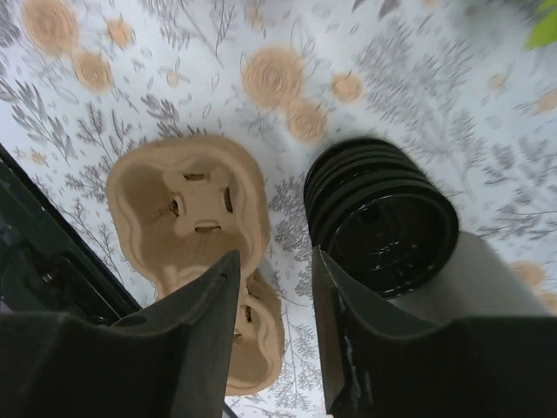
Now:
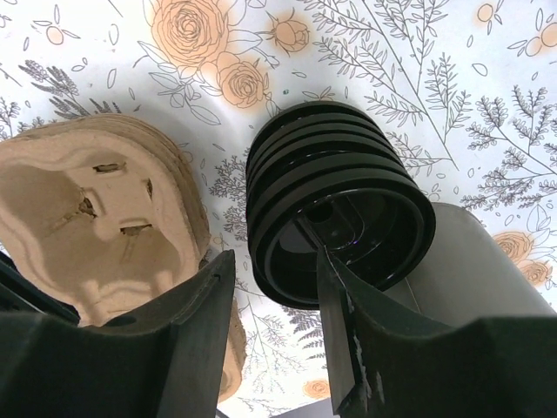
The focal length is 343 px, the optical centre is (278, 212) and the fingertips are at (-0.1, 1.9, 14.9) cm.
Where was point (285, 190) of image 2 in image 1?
[343, 196]
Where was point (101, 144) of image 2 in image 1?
[209, 153]
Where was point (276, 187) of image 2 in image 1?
[336, 195]
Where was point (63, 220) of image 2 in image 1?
[157, 214]
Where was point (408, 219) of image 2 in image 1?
[436, 227]
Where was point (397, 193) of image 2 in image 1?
[432, 200]
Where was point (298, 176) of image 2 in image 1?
[355, 185]
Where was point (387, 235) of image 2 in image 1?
[421, 240]
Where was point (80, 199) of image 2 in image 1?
[169, 201]
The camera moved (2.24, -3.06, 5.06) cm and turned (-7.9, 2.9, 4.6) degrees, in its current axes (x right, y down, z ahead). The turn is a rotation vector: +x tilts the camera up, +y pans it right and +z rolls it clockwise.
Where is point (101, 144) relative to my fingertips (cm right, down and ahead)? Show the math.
Match in image 1: (209, 153)
Lens distortion: small
Without the rotation = (209, 153) rotated by (7.9, -2.9, -4.6) degrees = (181, 109)
Shift in x = 181 - 101 = 80 px
Pixels from centre = 181 - 278 = -97 px
Depth = (focal length * move right - pixels from centre * move ahead) / shift = (343 * 2.24 - (-97) * 5.06) / 80 = (768.32 - (-490.82)) / 80 = 1259.14 / 80 = 15.7 cm
Right of the camera: about -8.2 cm
Down from the camera: about -3.2 cm
From the fingertips = (right, down, depth) - fingertips = (-8.2, -3.2, 15.7) - (-0.1, 1.9, 14.9) = (-8.1, -5.1, 0.8) cm
Between the fingers? no
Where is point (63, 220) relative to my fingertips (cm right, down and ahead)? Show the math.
Match in image 1: (157, 214)
Lens distortion: small
Without the rotation = (157, 214) rotated by (7.9, -2.9, -4.6) degrees = (135, 177)
Shift in x = 135 - 63 = 72 px
Pixels from centre = 135 - 278 = -143 px
Depth = (focal length * move right - pixels from centre * move ahead) / shift = (343 * 2.24 - (-143) * 5.06) / 72 = (768.32 - (-723.58)) / 72 = 1491.9 / 72 = 20.7 cm
Right of the camera: about -13.2 cm
Down from the camera: about 0.5 cm
From the fingertips = (right, down, depth) - fingertips = (-13.2, 0.5, 20.7) - (-0.1, 1.9, 14.9) = (-13.1, -1.4, 5.8) cm
Between the fingers? no
